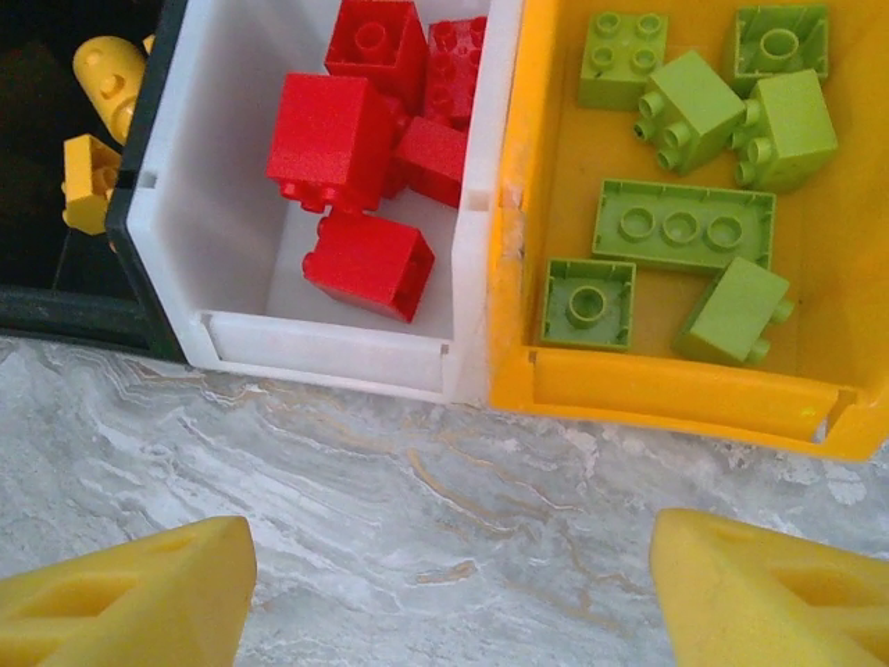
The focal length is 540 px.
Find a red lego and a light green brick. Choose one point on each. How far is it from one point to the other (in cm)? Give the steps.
Red lego: at (371, 263), depth ≈ 20.7 cm
Light green brick: at (689, 110), depth ≈ 19.5 cm
Gap in the image plane ≈ 12.9 cm
Depth gap = 20.7 - 19.5 = 1.2 cm
Straight-line distance = √(gap in the image plane² + depth gap²) = √(12.9² + 1.2²) = 13.0 cm
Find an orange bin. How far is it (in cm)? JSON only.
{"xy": [816, 399], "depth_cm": 16.1}
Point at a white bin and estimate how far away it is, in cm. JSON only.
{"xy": [220, 242], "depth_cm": 20.6}
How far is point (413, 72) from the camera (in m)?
0.224
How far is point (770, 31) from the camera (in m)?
0.207
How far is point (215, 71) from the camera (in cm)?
19.5
